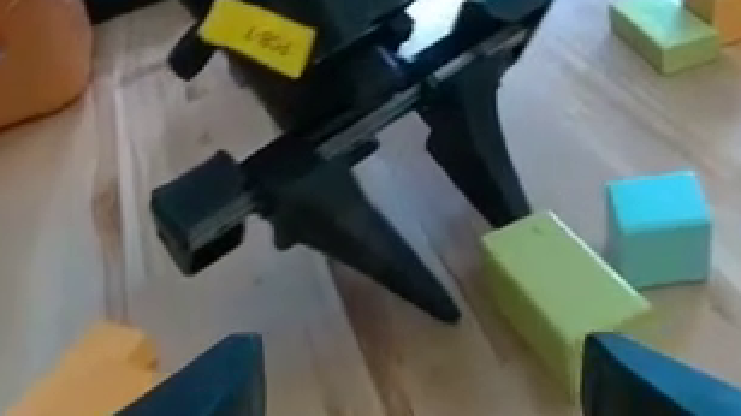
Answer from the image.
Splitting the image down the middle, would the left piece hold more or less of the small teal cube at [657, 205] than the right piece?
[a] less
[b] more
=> [a]
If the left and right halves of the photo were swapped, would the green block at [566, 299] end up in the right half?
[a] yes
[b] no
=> [b]
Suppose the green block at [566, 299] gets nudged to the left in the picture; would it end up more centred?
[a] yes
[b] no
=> [a]
